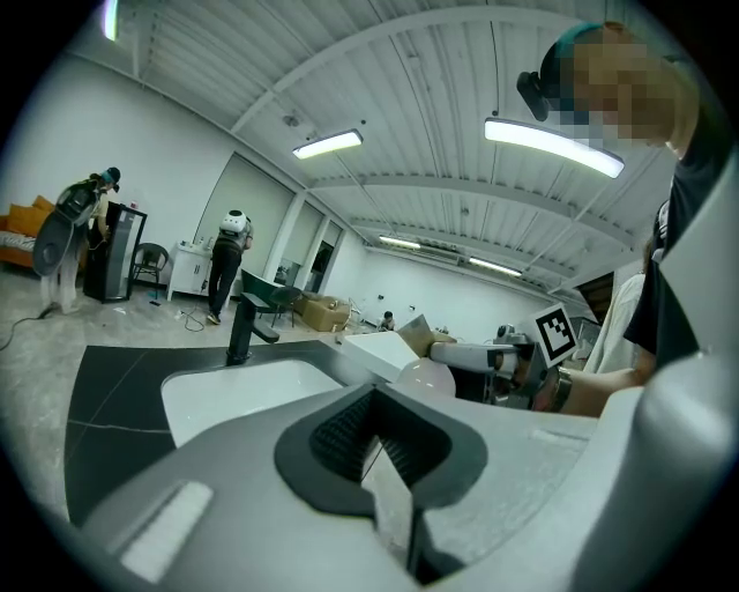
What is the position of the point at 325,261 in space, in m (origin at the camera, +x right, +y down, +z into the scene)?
(-1.287, -1.036, 4.793)

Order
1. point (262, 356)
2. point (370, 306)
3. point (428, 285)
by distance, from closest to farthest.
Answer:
point (262, 356) < point (428, 285) < point (370, 306)

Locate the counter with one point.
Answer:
[104, 393]

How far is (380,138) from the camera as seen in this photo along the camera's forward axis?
1.695 meters

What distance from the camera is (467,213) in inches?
100.98

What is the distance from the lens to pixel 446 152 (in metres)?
1.569

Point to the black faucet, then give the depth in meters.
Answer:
[241,331], 0.389 meters

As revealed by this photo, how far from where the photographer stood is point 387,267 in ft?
16.563

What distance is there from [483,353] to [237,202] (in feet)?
12.533

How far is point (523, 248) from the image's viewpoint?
2.658m

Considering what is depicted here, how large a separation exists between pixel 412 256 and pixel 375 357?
380.6 centimetres

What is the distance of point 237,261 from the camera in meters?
1.931

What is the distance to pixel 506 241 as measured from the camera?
2.775 m

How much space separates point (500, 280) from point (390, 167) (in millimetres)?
3694

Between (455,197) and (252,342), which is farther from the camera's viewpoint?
(455,197)

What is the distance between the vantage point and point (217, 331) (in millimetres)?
1657

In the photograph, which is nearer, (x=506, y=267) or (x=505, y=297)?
(x=506, y=267)

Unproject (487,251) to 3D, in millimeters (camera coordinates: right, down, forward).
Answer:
(2408, -964, 3123)

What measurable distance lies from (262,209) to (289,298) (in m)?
1.953
